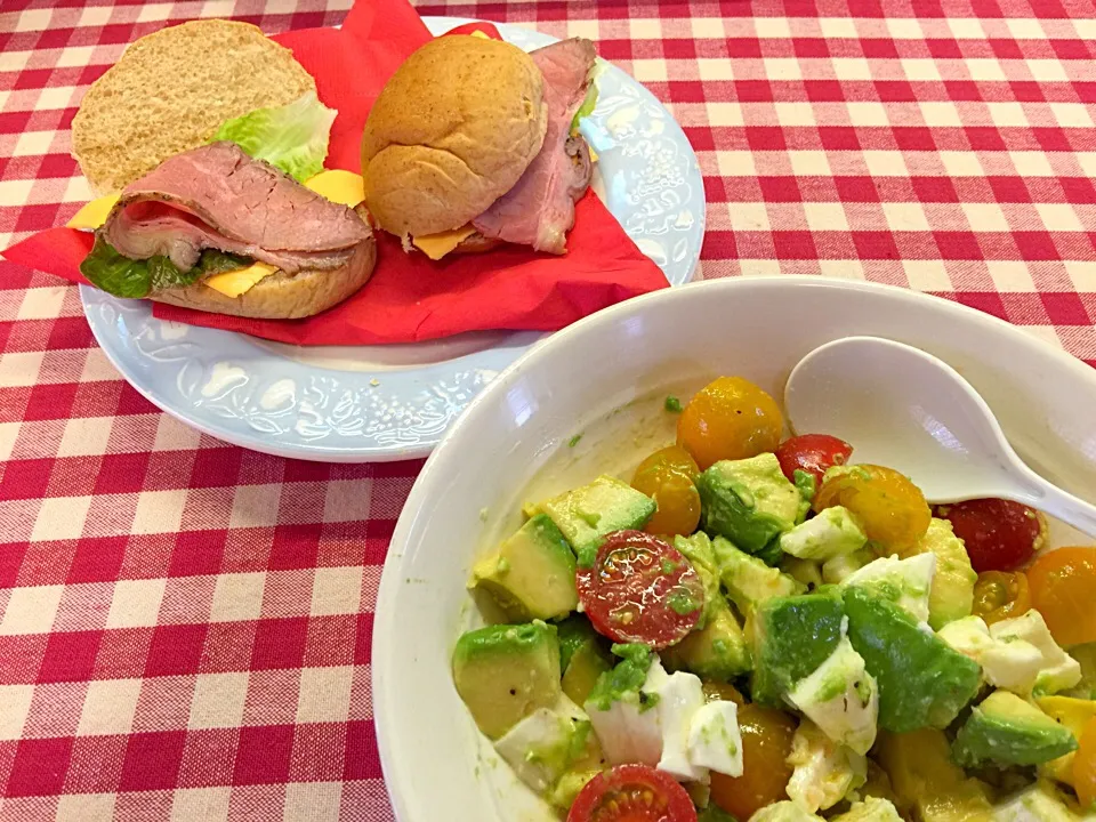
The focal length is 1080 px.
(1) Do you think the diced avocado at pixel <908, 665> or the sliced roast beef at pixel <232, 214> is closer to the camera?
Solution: the diced avocado
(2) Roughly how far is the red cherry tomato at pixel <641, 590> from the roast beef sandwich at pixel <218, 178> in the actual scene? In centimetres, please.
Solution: approx. 25.6 centimetres
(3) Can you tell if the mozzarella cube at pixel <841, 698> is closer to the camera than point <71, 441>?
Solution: yep
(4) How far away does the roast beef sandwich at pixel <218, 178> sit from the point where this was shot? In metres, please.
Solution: approx. 0.418 metres
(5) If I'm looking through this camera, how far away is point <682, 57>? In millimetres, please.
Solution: approx. 507 millimetres
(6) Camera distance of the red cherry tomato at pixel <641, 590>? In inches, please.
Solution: approx. 10.2 inches
